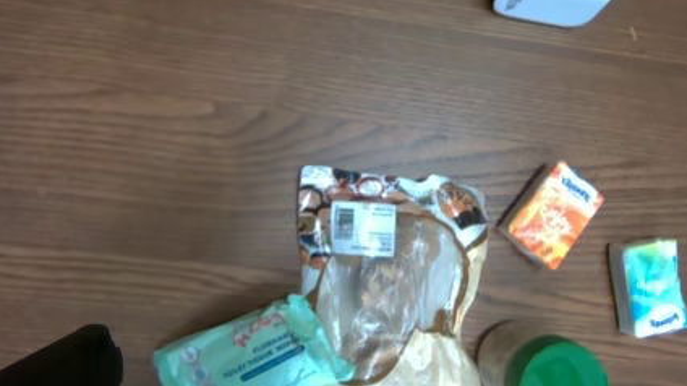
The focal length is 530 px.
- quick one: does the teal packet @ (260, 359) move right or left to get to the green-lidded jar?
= right
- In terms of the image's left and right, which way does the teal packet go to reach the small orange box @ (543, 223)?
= right
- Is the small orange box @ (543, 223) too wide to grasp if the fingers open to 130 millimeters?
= no
